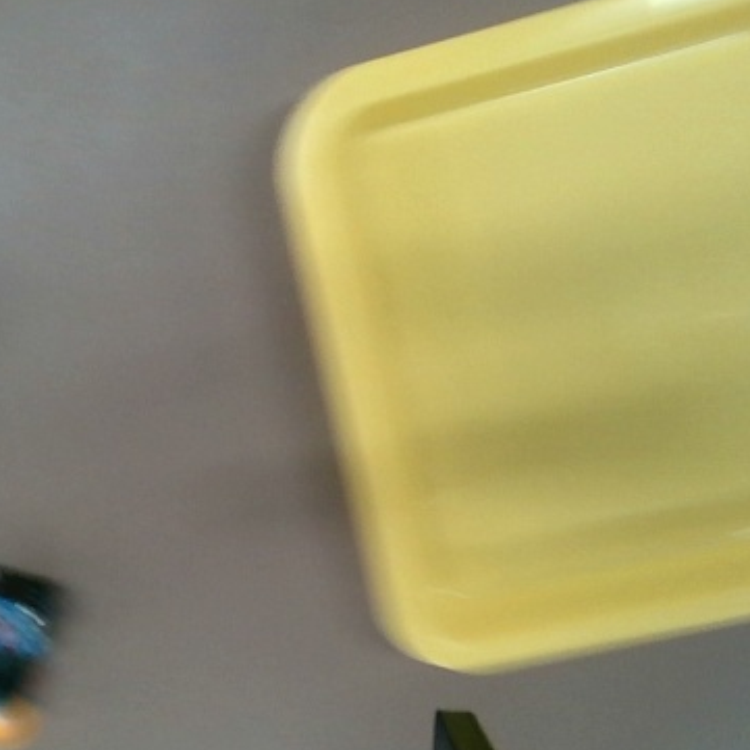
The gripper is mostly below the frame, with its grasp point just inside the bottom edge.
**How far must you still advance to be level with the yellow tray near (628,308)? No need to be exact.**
7in.

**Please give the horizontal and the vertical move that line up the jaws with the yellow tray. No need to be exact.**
Right 7in, up 4in.

